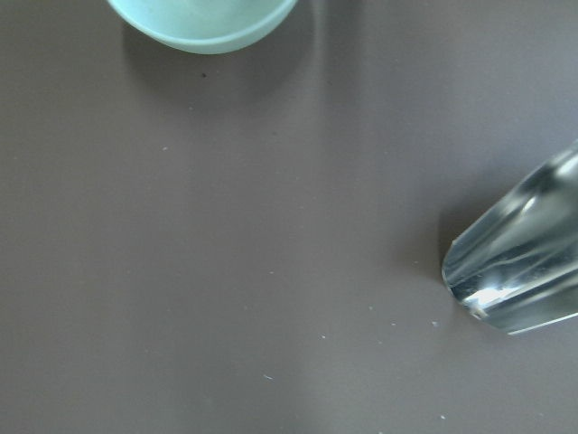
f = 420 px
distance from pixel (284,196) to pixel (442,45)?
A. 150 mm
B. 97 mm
A
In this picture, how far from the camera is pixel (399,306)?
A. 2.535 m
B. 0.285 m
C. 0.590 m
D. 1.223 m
B
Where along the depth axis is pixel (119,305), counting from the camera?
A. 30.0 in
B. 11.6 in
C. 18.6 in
B
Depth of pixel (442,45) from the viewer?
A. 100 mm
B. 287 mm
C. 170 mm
B
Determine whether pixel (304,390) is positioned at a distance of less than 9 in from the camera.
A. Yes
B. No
B
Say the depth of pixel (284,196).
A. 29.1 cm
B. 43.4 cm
A
